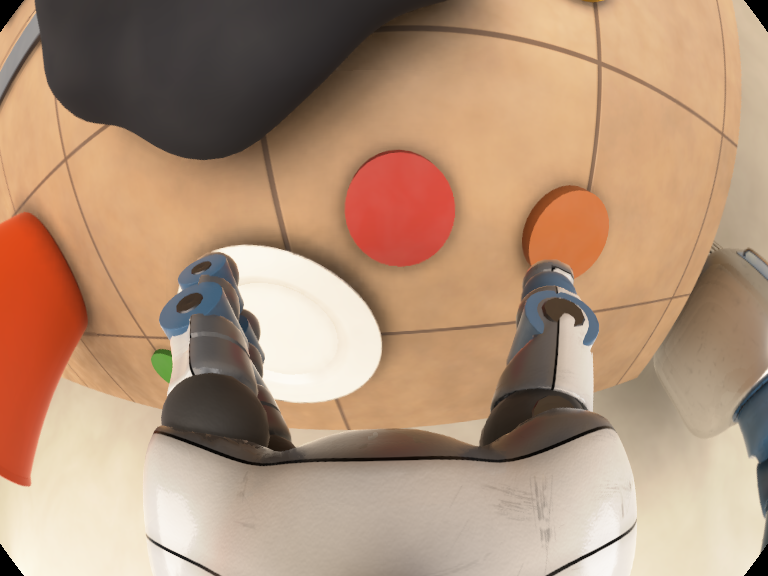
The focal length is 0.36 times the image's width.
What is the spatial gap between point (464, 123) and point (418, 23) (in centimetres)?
7.8

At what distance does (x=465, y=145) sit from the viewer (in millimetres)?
171

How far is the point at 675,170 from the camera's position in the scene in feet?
0.520

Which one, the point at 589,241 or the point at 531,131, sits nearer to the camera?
the point at 531,131

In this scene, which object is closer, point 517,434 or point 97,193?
point 517,434

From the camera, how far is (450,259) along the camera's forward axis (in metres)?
0.226

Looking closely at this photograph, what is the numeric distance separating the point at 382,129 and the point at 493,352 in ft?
0.848

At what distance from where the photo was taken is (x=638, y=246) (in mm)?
215

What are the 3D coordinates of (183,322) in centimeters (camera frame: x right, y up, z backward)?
(-5.4, -0.9, -6.1)

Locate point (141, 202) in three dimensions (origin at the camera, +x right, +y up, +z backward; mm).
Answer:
(-225, 79, -179)

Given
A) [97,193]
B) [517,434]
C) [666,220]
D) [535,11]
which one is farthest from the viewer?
[666,220]

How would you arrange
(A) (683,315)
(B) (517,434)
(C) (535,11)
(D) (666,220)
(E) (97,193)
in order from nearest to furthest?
(B) (517,434) < (C) (535,11) < (E) (97,193) < (D) (666,220) < (A) (683,315)

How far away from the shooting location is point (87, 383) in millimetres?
410

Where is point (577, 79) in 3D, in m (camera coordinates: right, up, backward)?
(0.147, 0.158, -0.131)

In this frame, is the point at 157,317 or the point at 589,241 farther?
the point at 157,317

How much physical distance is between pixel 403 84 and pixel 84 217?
1.179 feet

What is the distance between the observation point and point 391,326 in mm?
269

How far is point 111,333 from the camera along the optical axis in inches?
11.16

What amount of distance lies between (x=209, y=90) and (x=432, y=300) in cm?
22.9

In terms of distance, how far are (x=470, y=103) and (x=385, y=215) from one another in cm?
10.0

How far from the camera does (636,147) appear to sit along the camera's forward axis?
0.155 metres

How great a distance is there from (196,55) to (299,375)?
312 mm

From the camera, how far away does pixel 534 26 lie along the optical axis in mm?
112
